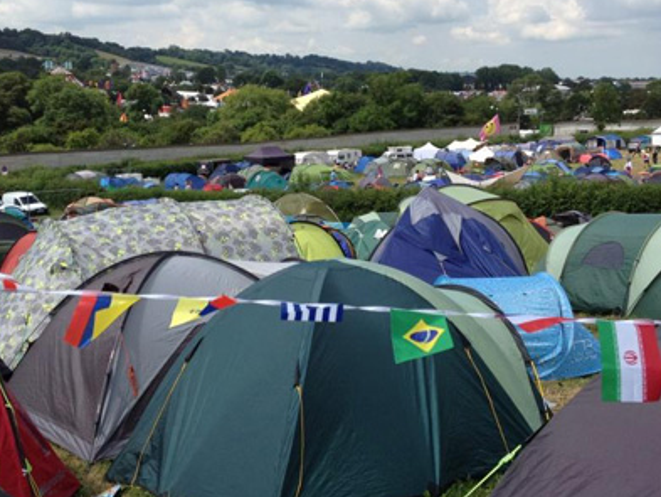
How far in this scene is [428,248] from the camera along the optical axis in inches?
501

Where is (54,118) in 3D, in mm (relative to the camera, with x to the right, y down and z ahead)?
(-21239, -9970, 63220)

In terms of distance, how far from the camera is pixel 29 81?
68847 mm

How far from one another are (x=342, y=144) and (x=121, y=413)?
174 ft

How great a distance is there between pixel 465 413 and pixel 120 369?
2893 millimetres

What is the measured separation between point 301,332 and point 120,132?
61.4 m

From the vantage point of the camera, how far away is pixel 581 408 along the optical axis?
4.33 metres

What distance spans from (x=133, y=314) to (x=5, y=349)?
160 cm

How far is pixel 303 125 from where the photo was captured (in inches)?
2805

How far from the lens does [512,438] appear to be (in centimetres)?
625

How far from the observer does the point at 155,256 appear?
783 centimetres

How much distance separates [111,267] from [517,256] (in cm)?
748

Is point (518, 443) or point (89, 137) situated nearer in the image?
point (518, 443)

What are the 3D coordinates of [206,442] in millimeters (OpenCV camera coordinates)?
(-848, 1314, 5698)

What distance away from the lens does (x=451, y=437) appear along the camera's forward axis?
584 centimetres

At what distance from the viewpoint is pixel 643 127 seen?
74.1 m

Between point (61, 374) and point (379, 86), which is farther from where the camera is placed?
point (379, 86)

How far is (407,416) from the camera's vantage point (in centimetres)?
569

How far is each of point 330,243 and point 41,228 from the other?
19.1 ft

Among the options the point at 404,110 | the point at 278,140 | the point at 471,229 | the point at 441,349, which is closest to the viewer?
the point at 441,349

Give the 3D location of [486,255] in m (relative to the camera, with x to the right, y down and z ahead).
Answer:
(2.36, 0.10, 12.77)

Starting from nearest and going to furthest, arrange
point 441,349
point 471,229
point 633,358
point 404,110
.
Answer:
point 633,358, point 441,349, point 471,229, point 404,110
